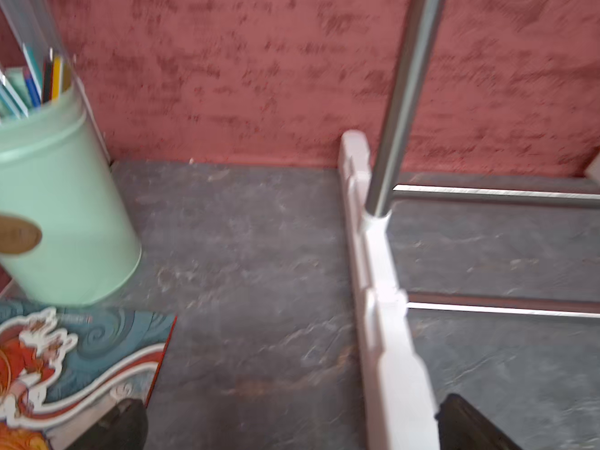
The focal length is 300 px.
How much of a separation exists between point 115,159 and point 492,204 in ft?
1.799

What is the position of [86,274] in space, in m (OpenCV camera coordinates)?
(-0.184, 0.040, 0.253)

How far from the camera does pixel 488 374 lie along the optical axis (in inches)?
9.48

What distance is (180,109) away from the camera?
0.432m

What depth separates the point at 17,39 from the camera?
0.343 meters

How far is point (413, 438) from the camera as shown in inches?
6.54

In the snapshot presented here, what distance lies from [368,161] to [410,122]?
0.159m

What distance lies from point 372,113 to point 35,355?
1.454 feet

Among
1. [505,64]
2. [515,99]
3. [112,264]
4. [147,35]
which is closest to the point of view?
[112,264]

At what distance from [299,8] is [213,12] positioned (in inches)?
3.93

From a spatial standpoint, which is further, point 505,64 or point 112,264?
point 505,64

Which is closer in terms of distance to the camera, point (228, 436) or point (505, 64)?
point (228, 436)

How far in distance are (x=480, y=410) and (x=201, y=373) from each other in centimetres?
20.9

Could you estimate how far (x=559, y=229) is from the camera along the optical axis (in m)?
0.373

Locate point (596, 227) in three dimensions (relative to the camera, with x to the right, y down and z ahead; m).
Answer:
(0.355, 0.004, 0.378)

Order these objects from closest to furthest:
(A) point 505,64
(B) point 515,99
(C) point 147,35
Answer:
(C) point 147,35 < (A) point 505,64 < (B) point 515,99

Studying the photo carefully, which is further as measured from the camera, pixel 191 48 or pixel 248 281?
pixel 191 48

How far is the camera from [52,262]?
0.232 m

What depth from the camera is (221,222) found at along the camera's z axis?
356mm

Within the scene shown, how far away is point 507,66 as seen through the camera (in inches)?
15.77

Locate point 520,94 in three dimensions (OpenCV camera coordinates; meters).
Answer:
(0.292, -0.162, 0.422)

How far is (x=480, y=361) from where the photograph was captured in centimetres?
24.8

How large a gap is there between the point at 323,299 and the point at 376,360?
0.287 ft
